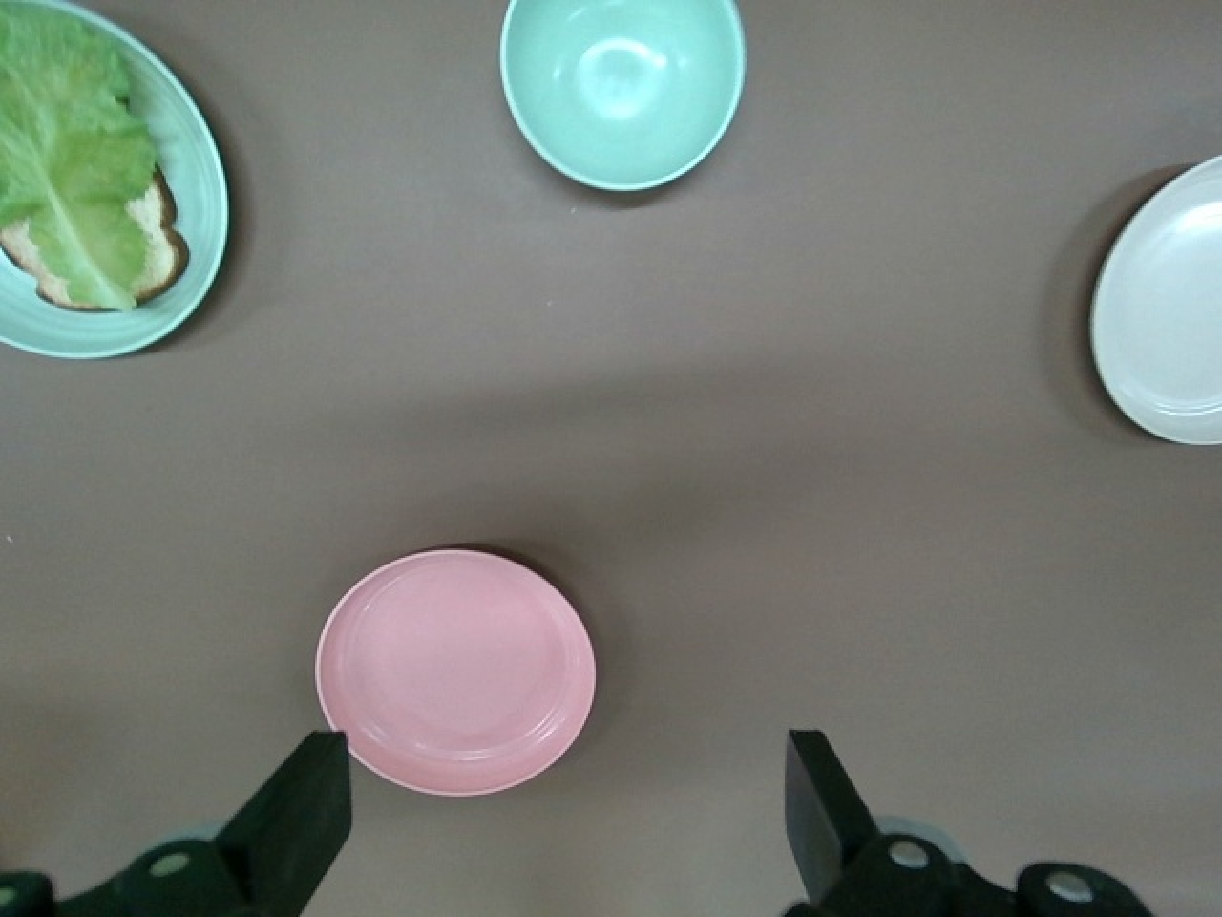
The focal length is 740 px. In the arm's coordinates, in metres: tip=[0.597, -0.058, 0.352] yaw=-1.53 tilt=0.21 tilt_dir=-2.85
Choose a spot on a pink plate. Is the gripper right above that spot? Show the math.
Pink plate: at (455, 669)
Spot straight below the gripper: (572, 408)
Offset right in the picture ≈ -0.095 m
Offset up in the picture ≈ -0.193 m
Picture right, in the arm's axes = (cos(yaw), sin(yaw)) = (cos(-1.53), sin(-1.53)) = (0.041, -0.999)
Picture up, in the arm's axes = (-sin(yaw), cos(yaw)) = (0.999, 0.041)
Move = offset right × picture right + offset up × picture up = -0.095 × (0.041, -0.999) + (-0.193) × (0.999, 0.041) = (-0.197, 0.087) m
New position = tip + move = (0.597, -0.058) + (-0.197, 0.087) = (0.400, 0.029) m
Distance to move = √((-0.197)² + 0.087²) = 0.215 m
Lined up (within 0.02 m)? 0.215 ≥ 0.02, so no
